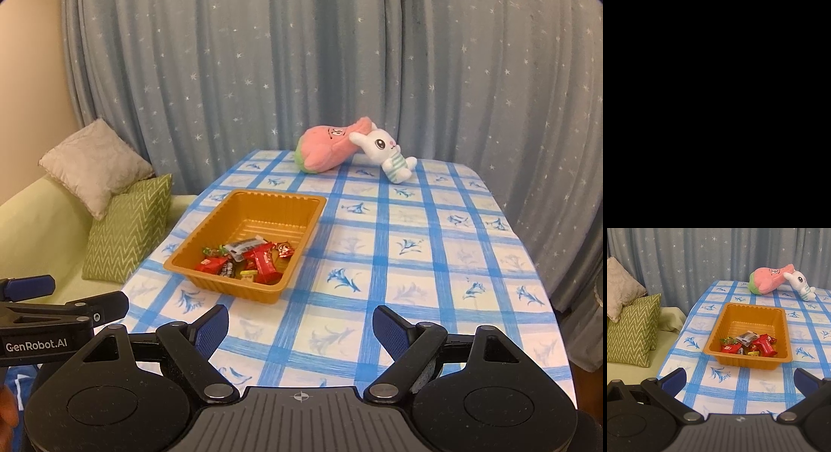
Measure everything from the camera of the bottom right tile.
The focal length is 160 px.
How wide should I open the fingers to get around the shallow orange plastic tray located at (723, 322)?
[A] 64 mm [B] 213 mm [C] 117 mm [D] 389 mm
Answer: B
Estimate the distance that separates the small wrapped snacks located at (751, 345) and the striped shirt located at (805, 294).
[A] 805 mm [B] 247 mm [C] 136 mm [D] 446 mm
Answer: D
Taking depth into account, what's the distance between the beige cushion located at (608, 287) and the shallow orange plastic tray located at (723, 322)?
[A] 859 mm [B] 1742 mm
Answer: A
